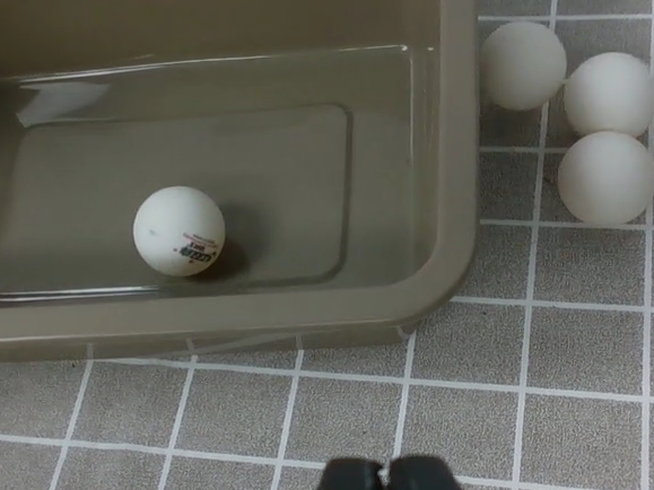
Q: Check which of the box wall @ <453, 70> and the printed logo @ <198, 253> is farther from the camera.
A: printed logo
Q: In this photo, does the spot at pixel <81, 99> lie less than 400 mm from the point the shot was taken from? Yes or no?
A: no
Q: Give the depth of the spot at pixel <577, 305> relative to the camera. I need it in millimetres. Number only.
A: 428
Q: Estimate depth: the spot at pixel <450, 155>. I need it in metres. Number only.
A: 0.355
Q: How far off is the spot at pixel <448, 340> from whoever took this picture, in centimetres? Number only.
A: 43.1
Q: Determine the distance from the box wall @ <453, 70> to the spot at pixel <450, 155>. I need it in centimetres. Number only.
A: 3.6
